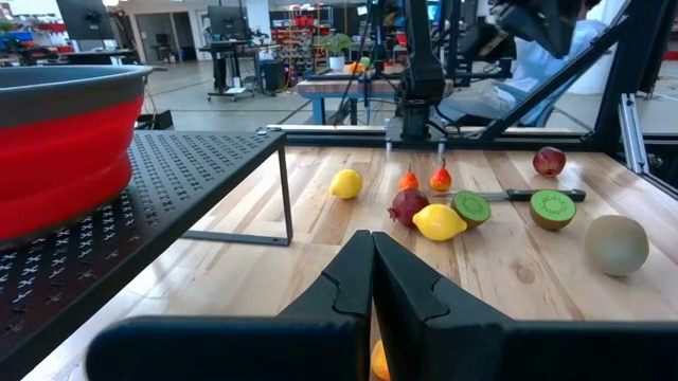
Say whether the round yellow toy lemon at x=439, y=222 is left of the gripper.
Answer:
No
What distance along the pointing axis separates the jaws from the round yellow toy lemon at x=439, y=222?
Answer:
268 mm
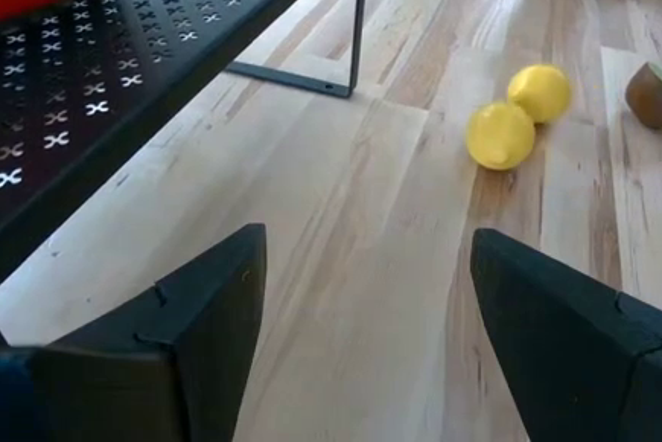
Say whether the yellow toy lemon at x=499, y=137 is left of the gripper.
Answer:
No
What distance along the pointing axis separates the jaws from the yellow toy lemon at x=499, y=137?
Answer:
205 mm
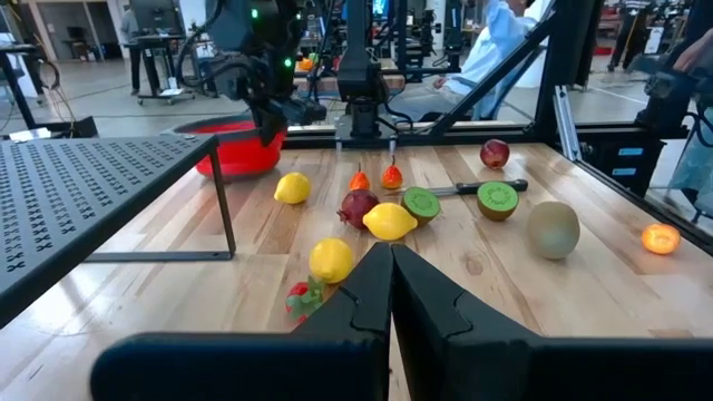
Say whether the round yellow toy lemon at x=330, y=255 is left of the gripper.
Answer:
Yes
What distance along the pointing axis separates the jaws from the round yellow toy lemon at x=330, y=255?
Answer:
213 mm
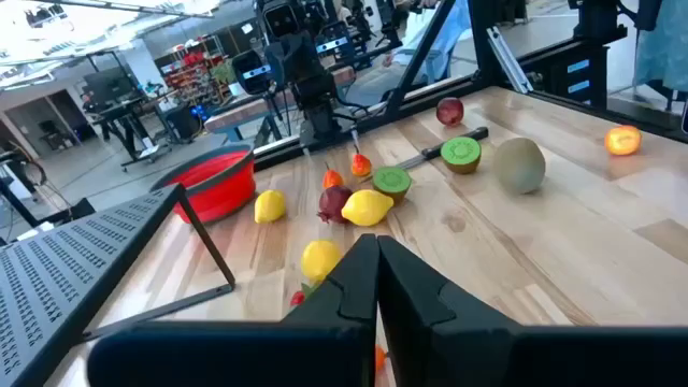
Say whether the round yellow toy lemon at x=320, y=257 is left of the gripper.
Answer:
Yes
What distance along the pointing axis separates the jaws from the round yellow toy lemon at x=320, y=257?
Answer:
209 mm
